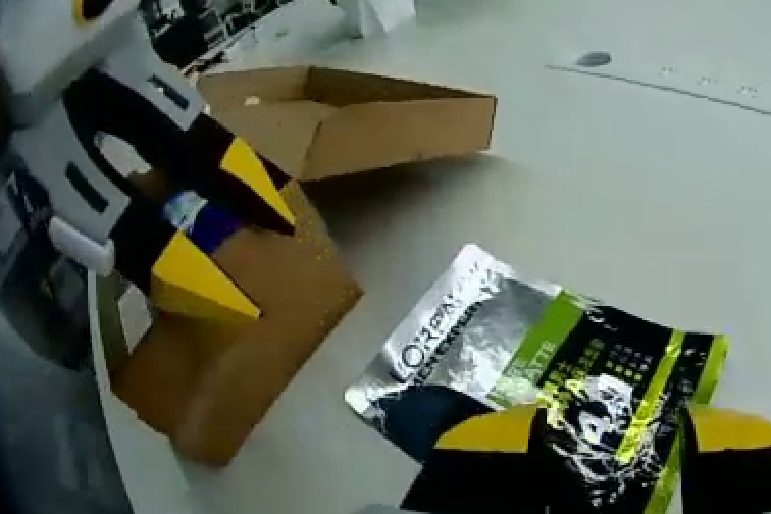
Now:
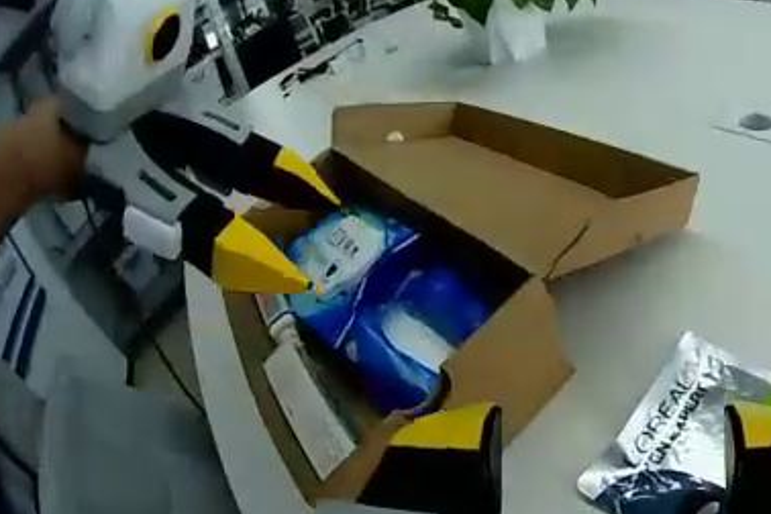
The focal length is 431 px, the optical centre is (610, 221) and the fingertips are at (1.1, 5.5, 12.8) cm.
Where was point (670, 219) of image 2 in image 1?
[460, 139]
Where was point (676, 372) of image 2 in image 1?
[449, 285]
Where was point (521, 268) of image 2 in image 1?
[285, 175]
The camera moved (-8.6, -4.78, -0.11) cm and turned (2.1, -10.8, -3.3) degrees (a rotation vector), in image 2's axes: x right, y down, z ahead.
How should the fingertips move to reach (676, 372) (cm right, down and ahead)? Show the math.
In image 1: (449, 285)
Lens distortion: too large to triangulate
Depth ~ 24.5 cm
Right of the camera ~ 3.9 cm
Down from the camera ~ 9.1 cm
Offset = (right, down, depth) - fingertips = (3.9, 9.1, 24.5) - (1.1, 5.5, 12.8) = (2.8, 3.6, 11.7) cm
Is that point where the fingertips would close? no
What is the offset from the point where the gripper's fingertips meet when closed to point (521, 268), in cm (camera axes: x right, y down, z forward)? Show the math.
In image 1: (285, 175)
Lens distortion: too large to triangulate
Depth ~ 20.4 cm
Right of the camera = (x - centre x) * depth / focal length = (521 - 610) * 20.4 / 431 = -4.2 cm
Down from the camera = (y - centre y) * depth / focal length = (268 - 221) * 20.4 / 431 = 2.2 cm
Offset = (right, down, depth) - fingertips = (-4.2, 2.2, 20.4) - (1.1, 5.5, 12.8) = (-5.3, -3.3, 7.6) cm
Is that point where the fingertips would close? no
